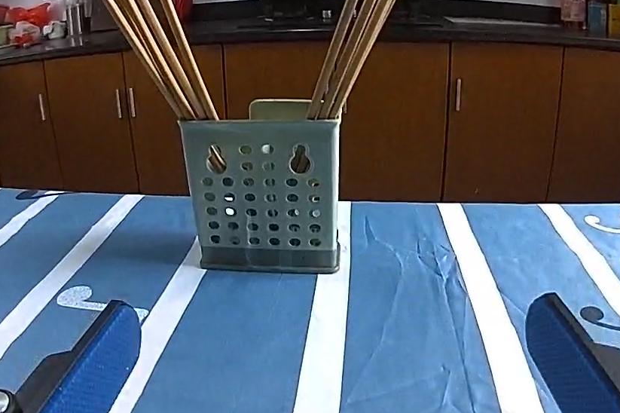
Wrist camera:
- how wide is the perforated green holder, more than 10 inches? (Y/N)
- N.
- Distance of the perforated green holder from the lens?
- Around 15.2 inches.
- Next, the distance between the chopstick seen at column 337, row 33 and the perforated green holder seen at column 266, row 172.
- Around 5.2 inches.
